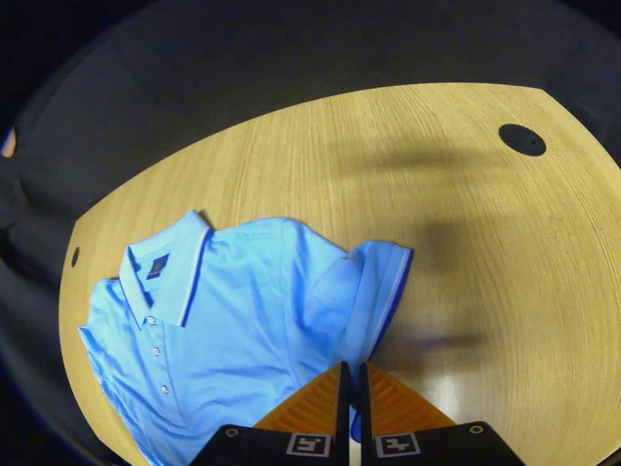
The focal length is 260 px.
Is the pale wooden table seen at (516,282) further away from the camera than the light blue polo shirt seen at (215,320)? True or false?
false
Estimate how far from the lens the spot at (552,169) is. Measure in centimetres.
about 14 centimetres
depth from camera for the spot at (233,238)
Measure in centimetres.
about 21 centimetres
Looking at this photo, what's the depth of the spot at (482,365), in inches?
about 4 inches
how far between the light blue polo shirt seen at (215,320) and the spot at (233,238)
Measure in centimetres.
about 8 centimetres
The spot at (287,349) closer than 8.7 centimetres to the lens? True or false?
false
